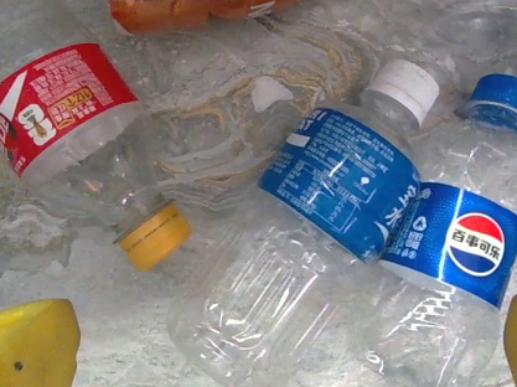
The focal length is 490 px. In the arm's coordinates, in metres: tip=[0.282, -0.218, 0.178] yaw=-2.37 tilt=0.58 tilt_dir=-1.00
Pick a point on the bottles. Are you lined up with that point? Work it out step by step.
Bottles: pixel (339, 180)
Spot straight below the gripper: (253, 257)
Offset right in the picture ≈ 0.033 m
Offset up in the picture ≈ 0.034 m
Picture right, in the arm's axes = (cos(yaw), sin(yaw)) = (cos(-2.37), sin(-2.37)) = (-0.717, -0.697)
Picture up, in the arm's axes = (-sin(yaw), cos(yaw)) = (0.697, -0.717)
Move = offset right · picture right + offset up · picture up = 0.033 · (-0.717, -0.697) + 0.034 · (0.697, -0.717) = (0.000, -0.047) m
Goal = tip + move = (0.282, -0.218) + (0.000, -0.047) = (0.282, -0.265) m
Distance to move = √(0.000² + (-0.047)²) = 0.047 m
Lined up (within 0.02 m)? 0.047 ≥ 0.02, so no
